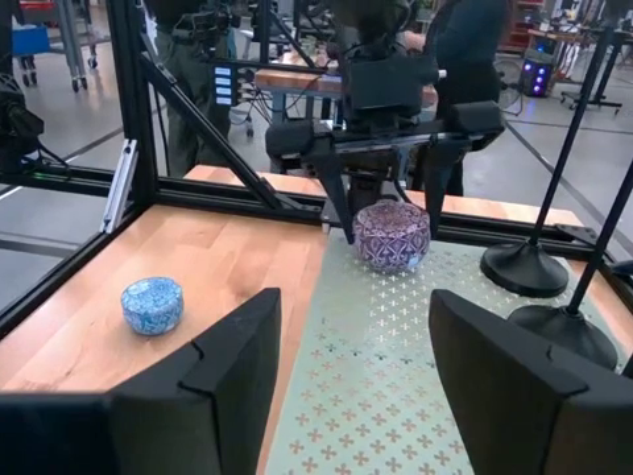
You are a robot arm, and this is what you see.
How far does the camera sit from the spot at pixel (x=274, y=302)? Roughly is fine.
0.1 m

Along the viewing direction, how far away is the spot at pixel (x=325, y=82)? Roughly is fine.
1.8 m

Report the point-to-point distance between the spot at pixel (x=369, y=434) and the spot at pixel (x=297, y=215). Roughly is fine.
0.4 m

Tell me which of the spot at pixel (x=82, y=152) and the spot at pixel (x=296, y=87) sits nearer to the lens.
The spot at pixel (x=296, y=87)

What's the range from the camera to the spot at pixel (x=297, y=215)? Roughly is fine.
0.7 m

